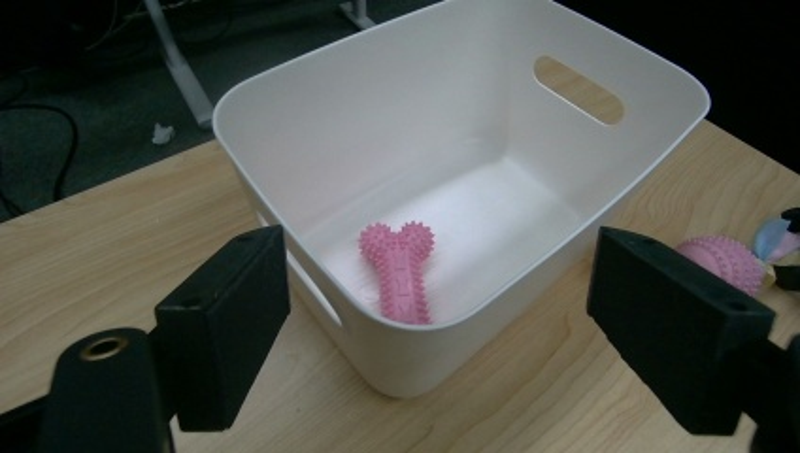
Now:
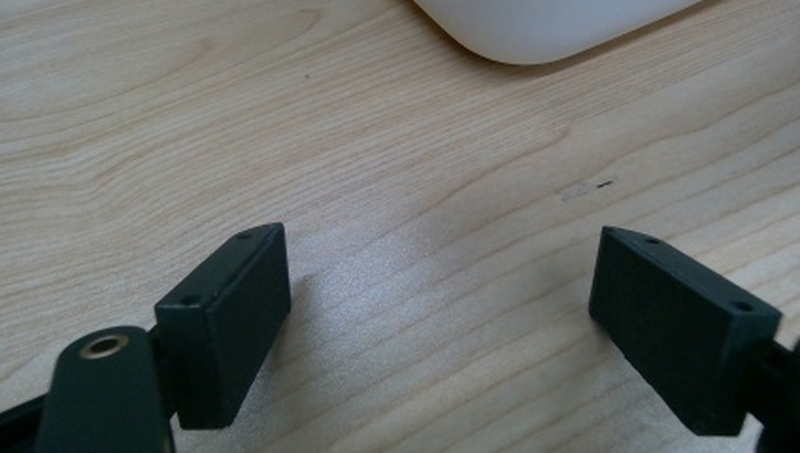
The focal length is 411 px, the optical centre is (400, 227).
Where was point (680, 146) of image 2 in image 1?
[485, 426]
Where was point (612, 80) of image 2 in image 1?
[453, 385]
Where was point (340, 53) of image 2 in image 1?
[313, 389]
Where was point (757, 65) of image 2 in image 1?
[522, 362]
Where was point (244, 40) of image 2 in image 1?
[258, 387]
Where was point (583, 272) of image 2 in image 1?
out of view
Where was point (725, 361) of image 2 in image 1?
on the gripper
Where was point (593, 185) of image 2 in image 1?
out of view
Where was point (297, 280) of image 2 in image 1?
out of view
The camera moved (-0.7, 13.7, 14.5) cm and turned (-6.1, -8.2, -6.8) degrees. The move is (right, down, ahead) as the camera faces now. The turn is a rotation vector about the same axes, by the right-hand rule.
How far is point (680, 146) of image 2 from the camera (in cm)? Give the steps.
Same point in image 1: (485, 426)
Lens distortion: small
Corrected for the turn = (485, 426) rotated by (6.1, 8.2, 6.8) degrees = (521, 392)
Shift in y = 392 − 146 = 246 px
Pixels from centre = 392 − 227 = 165 px
Depth = (focal length × move down − pixels from centre × move ahead) / shift = (411 × 13.7 − 165 × 14.5) / 246 = (5630.7 − 2392.5) / 246 = 3238.2 / 246 = 13.2 cm
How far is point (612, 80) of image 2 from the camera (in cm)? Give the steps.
Same point in image 1: (453, 385)
Lens distortion: small
Corrected for the turn = (453, 385) rotated by (6.1, 8.2, 6.8) degrees = (495, 348)
Shift in y = 348 − 80 = 268 px
Pixels from centre = 348 − 227 = 121 px
Depth = (focal length × move down − pixels from centre × move ahead) / shift = (411 × 13.7 − 121 × 14.5) / 268 = (5630.7 − 1754.5) / 268 = 3876.2 / 268 = 14.5 cm
